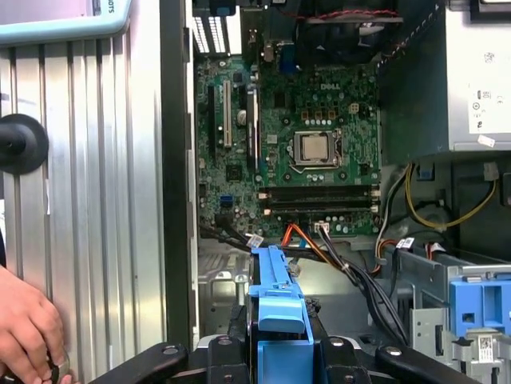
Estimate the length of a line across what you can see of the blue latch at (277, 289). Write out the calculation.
Actual size ≈ 2.5 cm
Edges: (249, 291), (300, 288)
Size in pixels = sqrt((300 - 249)^2 + (291 - 288)^2) = 51 px
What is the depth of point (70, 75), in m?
0.435
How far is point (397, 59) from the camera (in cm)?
38.4
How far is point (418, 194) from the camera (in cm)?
43.8
